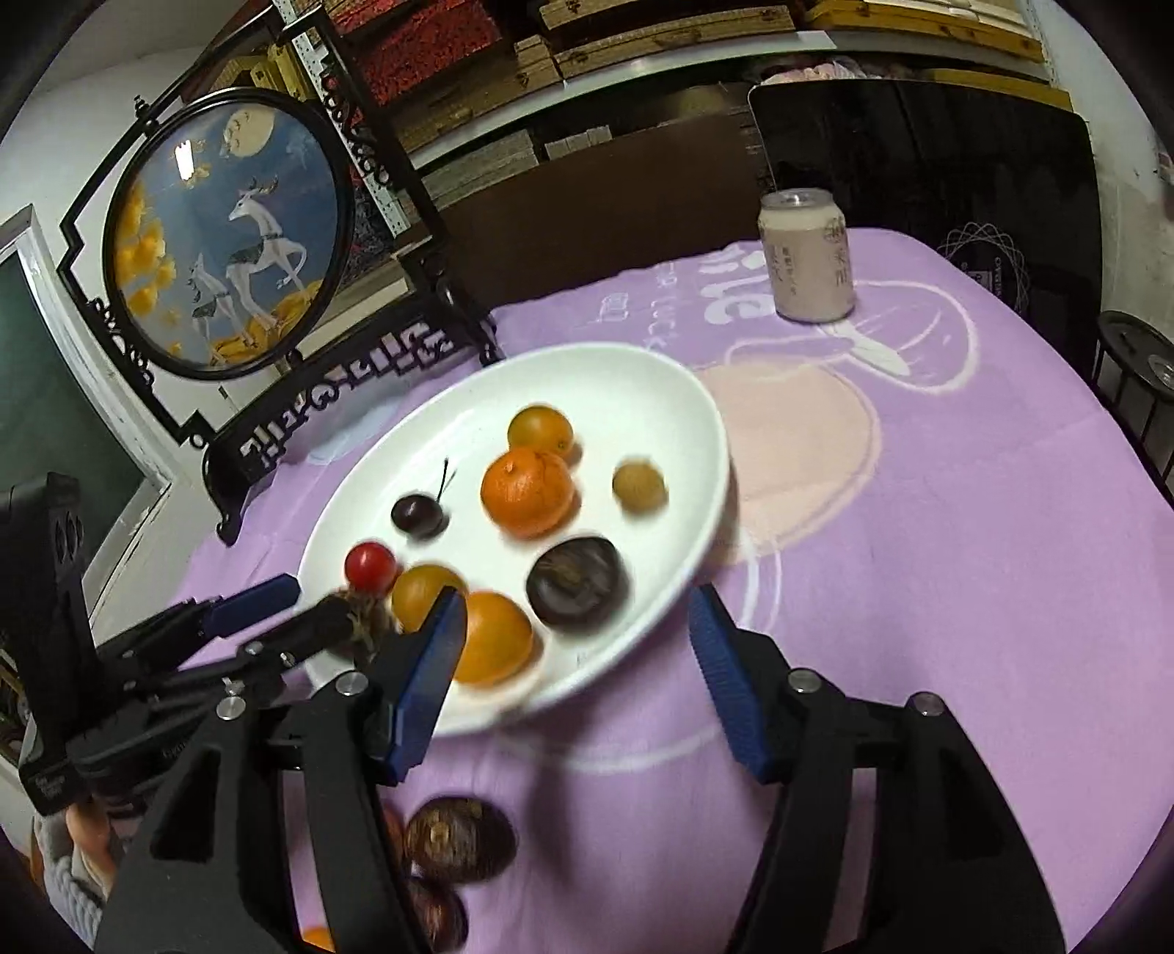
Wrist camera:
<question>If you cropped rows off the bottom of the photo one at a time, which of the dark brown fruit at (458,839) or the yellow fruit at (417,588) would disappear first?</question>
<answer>the dark brown fruit</answer>
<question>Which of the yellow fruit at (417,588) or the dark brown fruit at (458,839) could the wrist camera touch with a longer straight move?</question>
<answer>the yellow fruit</answer>
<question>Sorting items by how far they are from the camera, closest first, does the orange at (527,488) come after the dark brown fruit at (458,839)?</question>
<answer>yes</answer>
